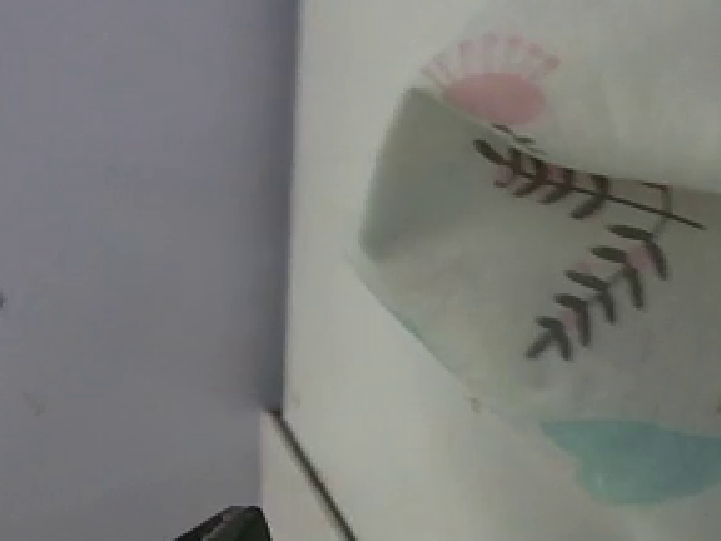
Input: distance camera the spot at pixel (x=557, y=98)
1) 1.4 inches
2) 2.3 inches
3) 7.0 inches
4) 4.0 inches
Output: 3)
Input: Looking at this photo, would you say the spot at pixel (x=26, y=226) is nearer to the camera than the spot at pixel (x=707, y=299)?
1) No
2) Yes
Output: 1)
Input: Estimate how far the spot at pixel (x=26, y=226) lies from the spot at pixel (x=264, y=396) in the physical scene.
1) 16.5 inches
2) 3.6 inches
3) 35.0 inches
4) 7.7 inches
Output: 4)
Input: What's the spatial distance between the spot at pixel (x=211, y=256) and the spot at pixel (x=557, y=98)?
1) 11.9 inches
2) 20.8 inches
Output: 2)
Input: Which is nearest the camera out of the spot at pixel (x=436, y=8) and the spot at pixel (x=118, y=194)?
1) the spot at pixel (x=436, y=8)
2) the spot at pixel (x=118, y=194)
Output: 1)
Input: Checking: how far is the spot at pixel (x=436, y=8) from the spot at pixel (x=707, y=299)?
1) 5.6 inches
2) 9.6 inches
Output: 2)
